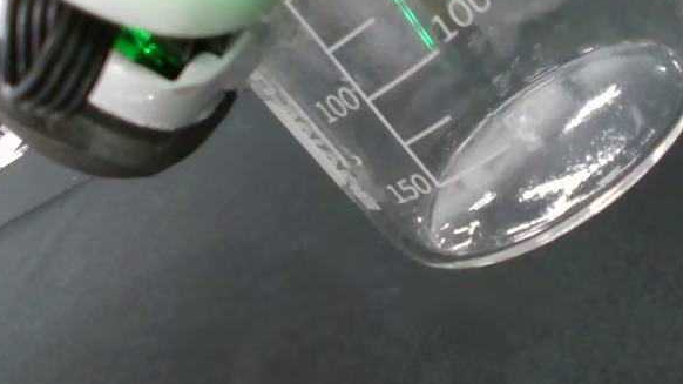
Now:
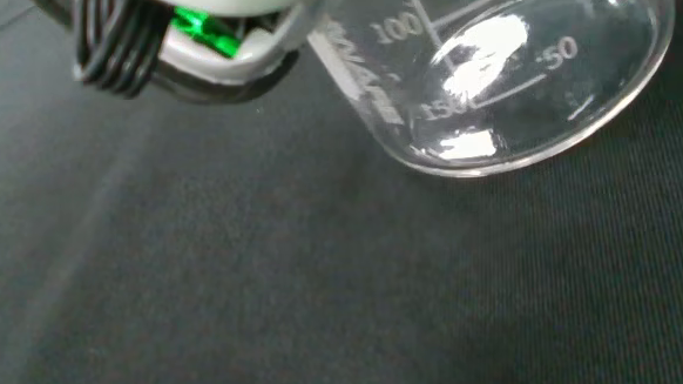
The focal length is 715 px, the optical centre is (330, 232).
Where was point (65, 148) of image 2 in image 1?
[196, 307]
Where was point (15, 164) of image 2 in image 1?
[148, 319]
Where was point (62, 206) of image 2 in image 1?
[205, 368]
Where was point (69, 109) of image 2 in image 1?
[193, 266]
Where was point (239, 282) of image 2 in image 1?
out of view
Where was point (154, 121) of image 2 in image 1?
[283, 287]
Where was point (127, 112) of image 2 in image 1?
[253, 274]
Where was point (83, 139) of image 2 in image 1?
[214, 299]
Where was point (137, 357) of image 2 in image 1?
out of view
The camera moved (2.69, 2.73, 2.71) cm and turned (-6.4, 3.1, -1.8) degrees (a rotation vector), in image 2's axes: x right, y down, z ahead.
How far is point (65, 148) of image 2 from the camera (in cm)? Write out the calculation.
Match in image 1: (196, 307)
Lens distortion: small
Corrected for the turn = (196, 307) rotated by (6.4, -3.1, 1.8) degrees = (155, 222)
Disparity in x = 155 − 65 = 90 px
Pixels from centre = 155 − 330 = -175 px
Depth = (focal length × move right − pixels from centre × move ahead) ÷ disparity = (715 × 2.69 − (-175) × 2.71) ÷ 90 = (1923.35 − (-474.25)) ÷ 90 = 2397.6 ÷ 90 = 26.6 cm
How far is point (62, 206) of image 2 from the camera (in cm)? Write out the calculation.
Match in image 1: (205, 368)
Lens distortion: small
Corrected for the turn = (205, 368) rotated by (6.4, -3.1, 1.8) degrees = (164, 283)
Disparity in x = 164 − 62 = 102 px
Pixels from centre = 164 − 330 = -166 px
Depth = (focal length × move right − pixels from centre × move ahead) ÷ disparity = (715 × 2.69 − (-166) × 2.71) ÷ 102 = (1923.35 − (-449.86)) ÷ 102 = 2373.21 ÷ 102 = 23.3 cm
